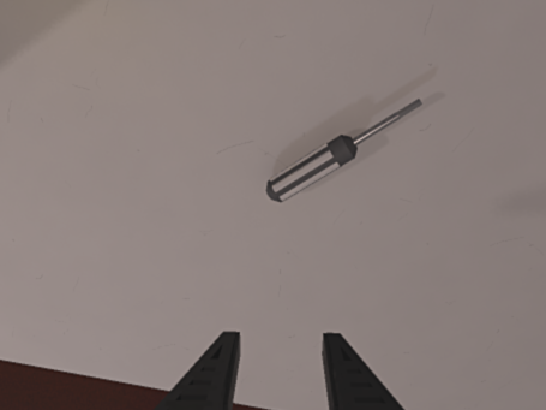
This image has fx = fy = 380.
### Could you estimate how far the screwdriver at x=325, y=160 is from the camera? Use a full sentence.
The screwdriver at x=325, y=160 has a depth from the camera of 16.2 cm.

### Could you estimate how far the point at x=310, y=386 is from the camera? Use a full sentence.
The point at x=310, y=386 has a depth from the camera of 28.0 cm.

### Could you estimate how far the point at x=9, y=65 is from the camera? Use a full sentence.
The point at x=9, y=65 has a depth from the camera of 15.3 cm.

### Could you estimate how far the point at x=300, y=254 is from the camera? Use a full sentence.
The point at x=300, y=254 has a depth from the camera of 20.7 cm.

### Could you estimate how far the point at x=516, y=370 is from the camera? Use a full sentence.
The point at x=516, y=370 has a depth from the camera of 27.0 cm.

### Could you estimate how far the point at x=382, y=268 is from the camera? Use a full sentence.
The point at x=382, y=268 has a depth from the camera of 21.3 cm.

